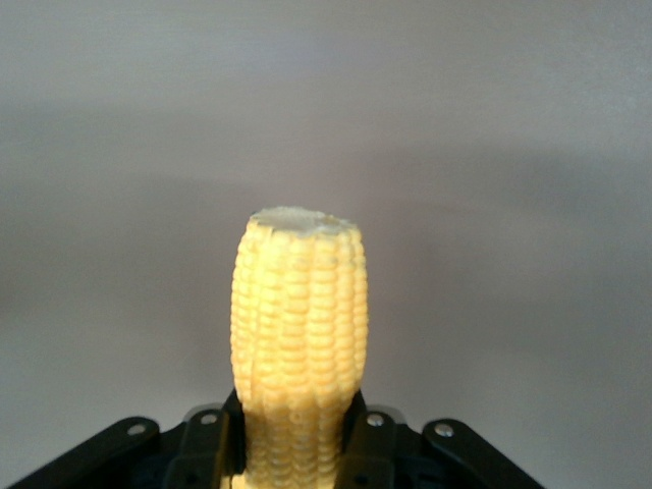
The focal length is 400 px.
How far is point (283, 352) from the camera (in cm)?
11.3
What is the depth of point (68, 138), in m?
0.232
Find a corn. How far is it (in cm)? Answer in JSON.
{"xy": [300, 275], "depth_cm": 10.9}
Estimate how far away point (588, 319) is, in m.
0.246
